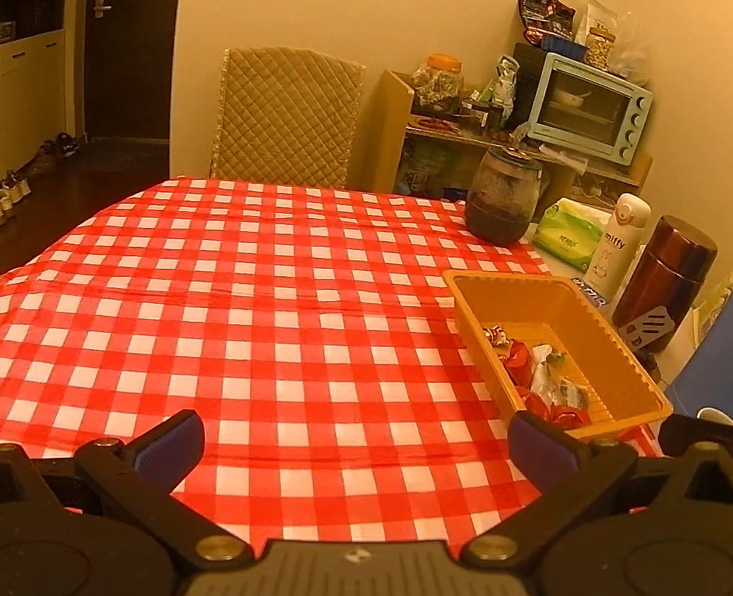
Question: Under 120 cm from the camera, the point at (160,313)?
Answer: yes

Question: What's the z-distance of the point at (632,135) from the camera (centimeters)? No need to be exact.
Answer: 136 cm

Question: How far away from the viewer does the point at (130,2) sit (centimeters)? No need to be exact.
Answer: 236 cm

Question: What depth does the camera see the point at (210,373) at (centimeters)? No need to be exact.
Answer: 46 cm

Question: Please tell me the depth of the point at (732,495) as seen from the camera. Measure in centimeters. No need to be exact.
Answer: 7 cm

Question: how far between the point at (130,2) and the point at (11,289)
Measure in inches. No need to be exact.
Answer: 116 in

